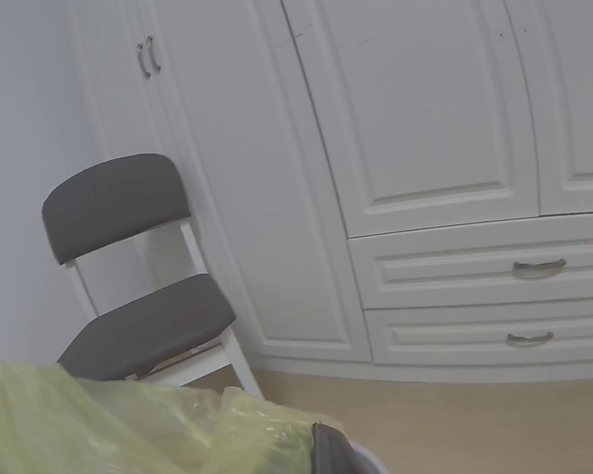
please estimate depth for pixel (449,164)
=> approx. 489 millimetres
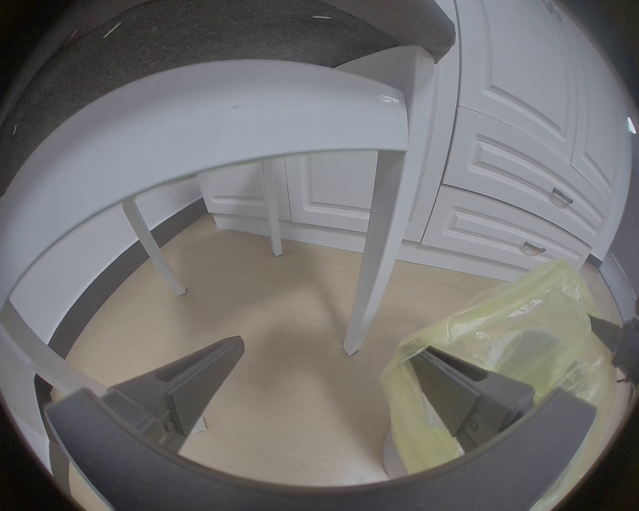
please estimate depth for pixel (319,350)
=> approx. 324 millimetres
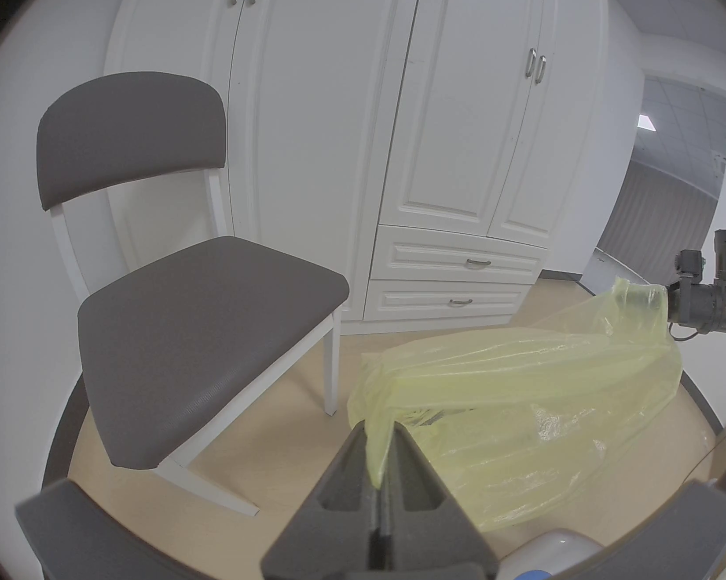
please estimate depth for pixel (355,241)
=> approx. 662 millimetres
